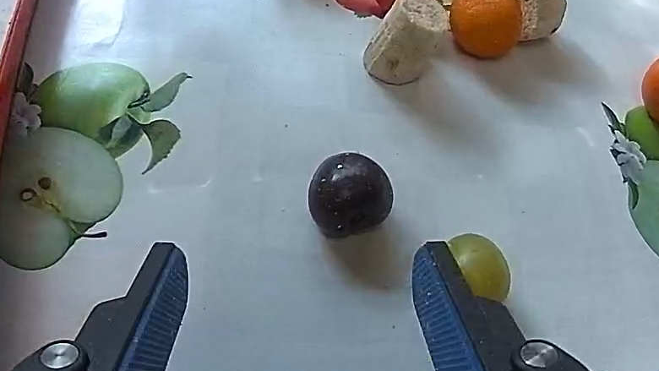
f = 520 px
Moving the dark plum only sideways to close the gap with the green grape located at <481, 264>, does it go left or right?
right
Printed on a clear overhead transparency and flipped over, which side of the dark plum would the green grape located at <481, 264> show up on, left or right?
left
